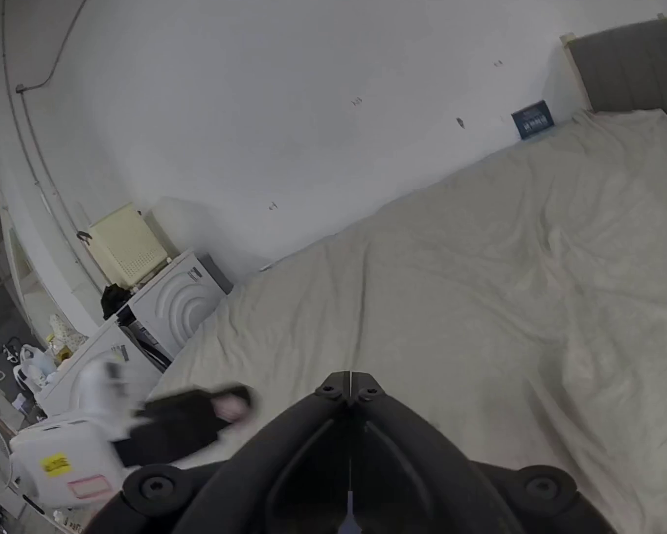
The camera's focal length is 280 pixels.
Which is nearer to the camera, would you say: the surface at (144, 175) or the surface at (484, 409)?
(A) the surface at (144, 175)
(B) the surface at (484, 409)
B
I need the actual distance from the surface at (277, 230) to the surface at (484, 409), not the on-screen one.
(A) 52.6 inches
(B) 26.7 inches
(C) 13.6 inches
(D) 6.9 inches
A
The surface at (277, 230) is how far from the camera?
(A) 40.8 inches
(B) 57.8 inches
B
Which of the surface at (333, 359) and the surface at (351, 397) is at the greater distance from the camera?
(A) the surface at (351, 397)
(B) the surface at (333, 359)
B
